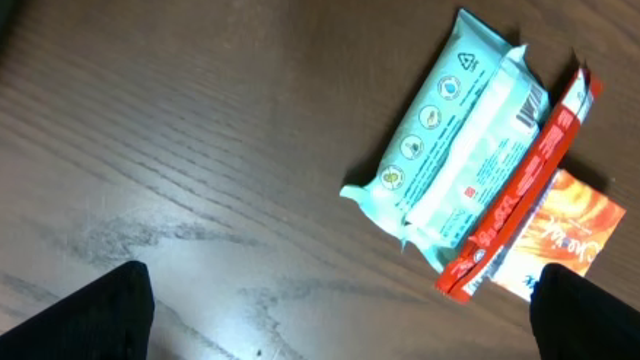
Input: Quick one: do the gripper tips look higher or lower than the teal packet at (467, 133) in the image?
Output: Lower
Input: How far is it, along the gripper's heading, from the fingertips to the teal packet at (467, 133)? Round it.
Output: 15 centimetres
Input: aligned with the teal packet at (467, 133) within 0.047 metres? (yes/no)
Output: No
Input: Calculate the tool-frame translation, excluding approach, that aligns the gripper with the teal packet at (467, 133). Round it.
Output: 7 centimetres to the right and 4 centimetres down
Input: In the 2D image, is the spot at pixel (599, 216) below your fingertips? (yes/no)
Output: No
